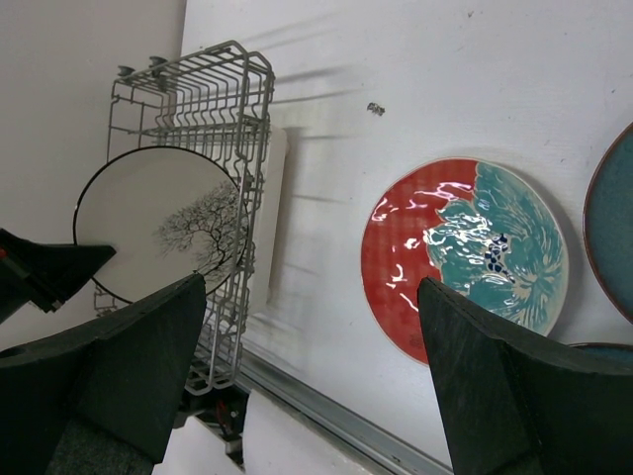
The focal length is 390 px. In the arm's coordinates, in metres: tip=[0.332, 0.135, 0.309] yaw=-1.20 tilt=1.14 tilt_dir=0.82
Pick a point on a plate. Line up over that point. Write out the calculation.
Plate: at (462, 223)
Spot straight below the gripper: (526, 276)
Error right in the image ~ -0.060 m
Error up in the image ~ 0.055 m
Image right, in the arm's axes = (cos(yaw), sin(yaw)) = (cos(-1.20), sin(-1.20)) = (0.362, -0.932)
Image up, in the arm's axes = (-sin(yaw), cos(yaw)) = (0.932, 0.362)
Move = error right * image right + error up * image up = -0.060 * (0.362, -0.932) + 0.055 * (0.932, 0.362) = (0.030, 0.076) m
Target = tip + move = (0.332, 0.135) + (0.030, 0.076) = (0.362, 0.211) m
Distance to move = sqrt(0.030**2 + 0.076**2) = 0.082 m
Lined up before moving (within 0.02 m)? 0.082 >= 0.02, so no
